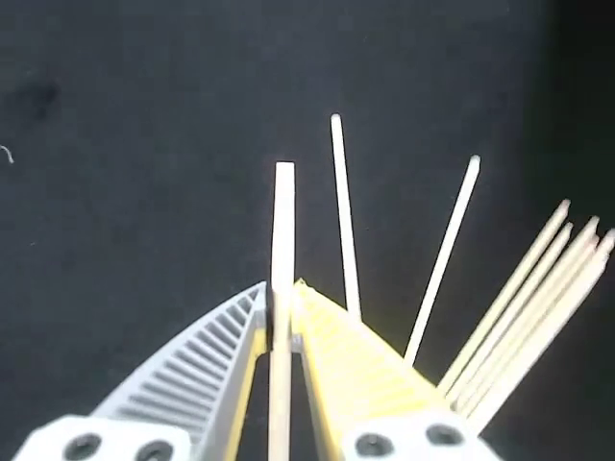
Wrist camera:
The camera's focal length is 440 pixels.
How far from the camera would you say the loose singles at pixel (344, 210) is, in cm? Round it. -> 25cm.
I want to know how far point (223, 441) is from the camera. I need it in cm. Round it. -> 9cm.
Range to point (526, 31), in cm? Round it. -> 26cm.
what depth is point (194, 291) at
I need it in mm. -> 233mm.
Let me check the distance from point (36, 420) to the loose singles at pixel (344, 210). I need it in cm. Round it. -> 19cm.
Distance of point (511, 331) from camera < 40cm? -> Yes.
